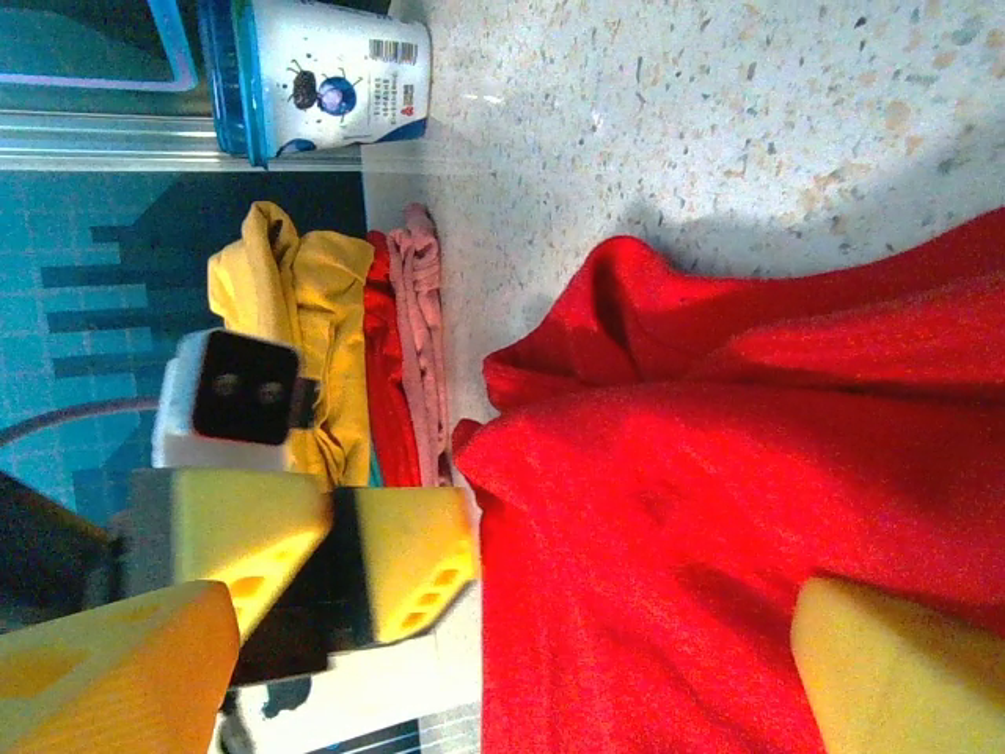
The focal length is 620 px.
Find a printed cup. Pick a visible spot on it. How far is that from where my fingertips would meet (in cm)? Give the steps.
Where the fingertips would meet: at (514, 611), depth ~ 9.3 cm
Printed cup: at (322, 71), depth ~ 31.1 cm
Forward = object depth - fingertip depth = 31.1 - 9.3 = 21.8 cm
Right of the fingertips ~ -9.4 cm
Down from the fingertips ~ -19.4 cm
Total distance = sqrt(forward**2 + right**2 + down**2) = sqrt(21.8**2 + (-9.4)**2 + (-19.4)**2) = 30.7 cm
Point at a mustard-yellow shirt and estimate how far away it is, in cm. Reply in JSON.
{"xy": [306, 314], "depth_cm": 33.7}
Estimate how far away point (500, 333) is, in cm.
27.8
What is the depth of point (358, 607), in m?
0.22
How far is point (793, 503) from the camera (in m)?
0.09
